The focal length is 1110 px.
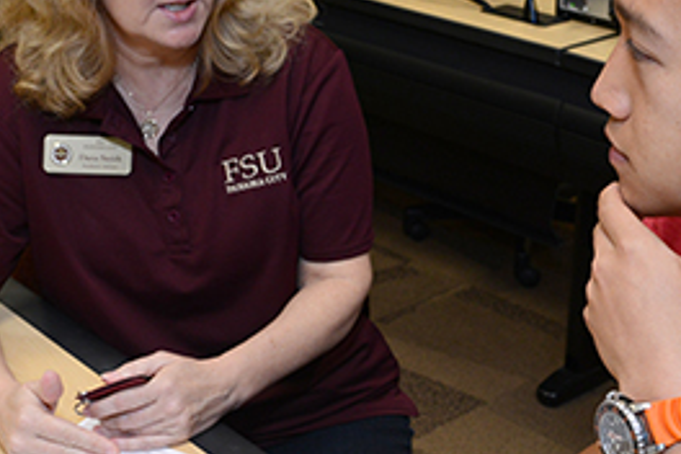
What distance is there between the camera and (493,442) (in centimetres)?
229

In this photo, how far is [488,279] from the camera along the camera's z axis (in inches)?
117

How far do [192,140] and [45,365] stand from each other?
319 millimetres

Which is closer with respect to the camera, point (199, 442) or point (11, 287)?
point (199, 442)

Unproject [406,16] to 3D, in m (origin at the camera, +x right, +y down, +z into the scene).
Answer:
(0.16, -0.50, 2.61)

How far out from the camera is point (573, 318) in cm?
242

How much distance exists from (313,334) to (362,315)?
0.18m

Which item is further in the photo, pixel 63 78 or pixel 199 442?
pixel 63 78

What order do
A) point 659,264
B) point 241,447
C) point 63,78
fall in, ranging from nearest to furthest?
point 659,264 → point 241,447 → point 63,78

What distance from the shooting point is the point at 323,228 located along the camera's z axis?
4.65 feet

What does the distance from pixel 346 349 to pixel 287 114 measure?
1.06 feet

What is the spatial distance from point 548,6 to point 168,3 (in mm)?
1436

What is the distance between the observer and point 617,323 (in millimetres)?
872

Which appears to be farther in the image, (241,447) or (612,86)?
(241,447)

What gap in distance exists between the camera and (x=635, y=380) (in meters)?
0.84

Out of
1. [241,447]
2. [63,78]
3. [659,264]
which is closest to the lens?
[659,264]

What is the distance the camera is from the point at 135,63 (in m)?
1.41

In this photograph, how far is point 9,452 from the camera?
106 centimetres

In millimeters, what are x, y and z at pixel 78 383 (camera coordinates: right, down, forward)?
(-265, 157, 1184)

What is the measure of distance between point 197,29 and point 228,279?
312 mm

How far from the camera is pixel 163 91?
1418 mm

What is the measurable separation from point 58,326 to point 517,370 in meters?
1.47

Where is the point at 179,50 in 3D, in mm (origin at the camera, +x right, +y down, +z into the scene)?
(-199, -220, 1391)
